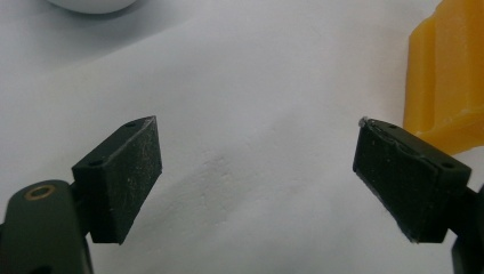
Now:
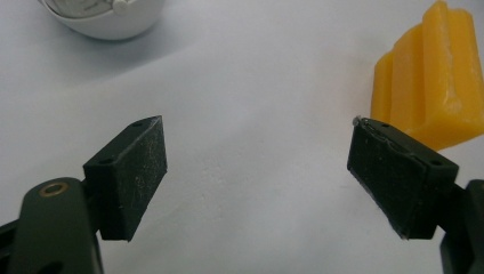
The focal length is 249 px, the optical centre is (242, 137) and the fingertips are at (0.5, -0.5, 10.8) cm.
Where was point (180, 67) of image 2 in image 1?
[178, 45]
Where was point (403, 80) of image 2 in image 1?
[452, 48]
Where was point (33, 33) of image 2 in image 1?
[10, 9]
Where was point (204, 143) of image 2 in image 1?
[206, 132]
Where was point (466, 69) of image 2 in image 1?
out of view
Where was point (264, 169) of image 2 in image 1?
[277, 162]
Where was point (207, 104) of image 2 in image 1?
[209, 87]
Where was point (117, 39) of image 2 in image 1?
[103, 13]
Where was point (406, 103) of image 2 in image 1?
[459, 76]
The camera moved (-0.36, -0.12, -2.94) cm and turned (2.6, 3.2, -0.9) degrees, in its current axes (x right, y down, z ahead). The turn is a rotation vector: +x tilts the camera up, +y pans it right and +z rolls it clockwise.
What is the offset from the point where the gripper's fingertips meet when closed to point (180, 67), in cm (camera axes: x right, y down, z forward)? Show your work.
Match in image 1: (178, 45)
Lens distortion: small
Without the rotation = (178, 45) rotated by (-2.6, -3.2, 0.9) degrees = (165, 55)
Shift in x = 165 − 180 = -15 px
Pixels from centre = 165 − 242 = -77 px
Depth = (focal length × move right − pixels from centre × move ahead) ÷ shift = (249 × (-0.36) − (-77) × (-2.94)) ÷ (-15) = (-89.64 − 226.38) ÷ (-15) = -316.02 ÷ (-15) = 21.1 cm
Right of the camera = (x − centre x) × depth ÷ focal length = (180 − 242) × 21.1 ÷ 249 = -5.3 cm
Down from the camera = (y − centre y) × depth ÷ focal length = (67 − 137) × 21.1 ÷ 249 = -5.9 cm
Offset = (right, down, depth) − fingertips = (-5.3, -5.9, 21.1) − (0.5, -0.5, 10.8) = (-5.8, -5.4, 10.3) cm
Between the fingers? no
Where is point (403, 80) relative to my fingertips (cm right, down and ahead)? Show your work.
Match in image 1: (452, 48)
Lens distortion: small
Without the rotation = (452, 48) rotated by (-2.6, -3.2, 0.9) degrees = (428, 67)
Shift in x = 428 − 403 = 25 px
Pixels from centre = 428 − 242 = 186 px
Depth = (focal length × move right − pixels from centre × move ahead) ÷ shift = (249 × (-0.36) − 186 × (-2.94)) ÷ 25 = (-89.64 − (-546.84)) ÷ 25 = 457.2 ÷ 25 = 18.3 cm
Right of the camera ≈ 12.0 cm
Down from the camera ≈ -4.2 cm
Offset = (right, down, depth) − fingertips = (12.0, -4.2, 18.3) − (0.5, -0.5, 10.8) = (11.5, -3.7, 7.5) cm
Between the fingers? no
